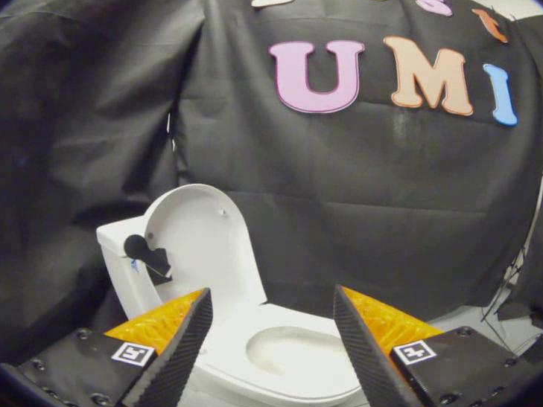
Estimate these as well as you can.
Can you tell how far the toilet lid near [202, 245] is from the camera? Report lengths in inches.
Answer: Approximately 22.3 in.
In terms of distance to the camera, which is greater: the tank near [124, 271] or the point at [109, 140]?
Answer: I think the point at [109, 140].
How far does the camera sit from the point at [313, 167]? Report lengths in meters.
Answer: It's about 0.755 m away.
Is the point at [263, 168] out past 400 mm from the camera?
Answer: yep
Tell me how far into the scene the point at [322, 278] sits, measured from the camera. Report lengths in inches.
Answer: Maybe 32.2 in.
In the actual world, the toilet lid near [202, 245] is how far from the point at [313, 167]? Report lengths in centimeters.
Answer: About 43.1 cm.
